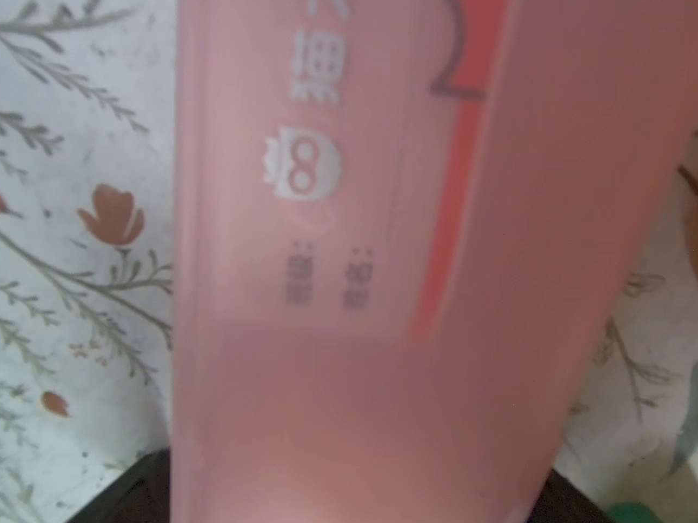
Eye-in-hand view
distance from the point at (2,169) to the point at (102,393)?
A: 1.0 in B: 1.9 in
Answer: B: 1.9 in
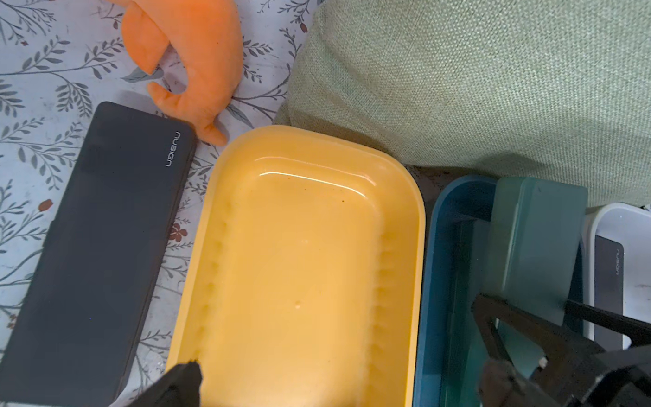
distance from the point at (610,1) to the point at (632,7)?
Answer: 0.4 in.
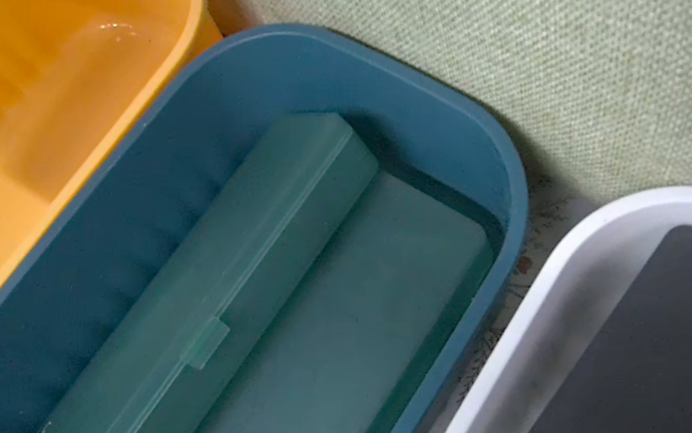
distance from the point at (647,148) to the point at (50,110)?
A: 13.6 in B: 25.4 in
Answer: A: 13.6 in
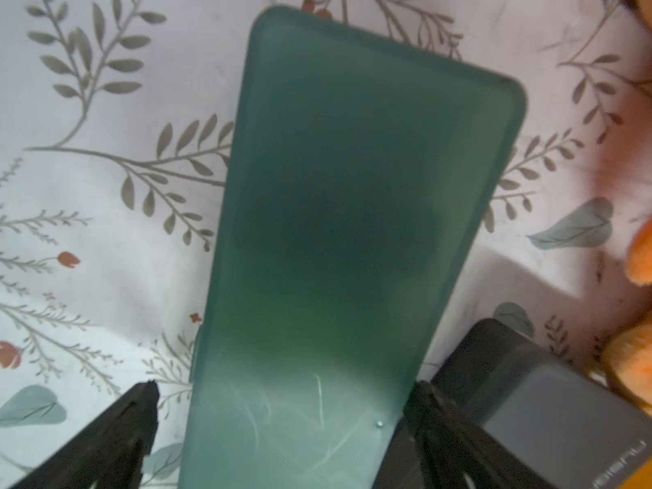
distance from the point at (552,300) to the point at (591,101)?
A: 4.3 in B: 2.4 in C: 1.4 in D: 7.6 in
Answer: B: 2.4 in
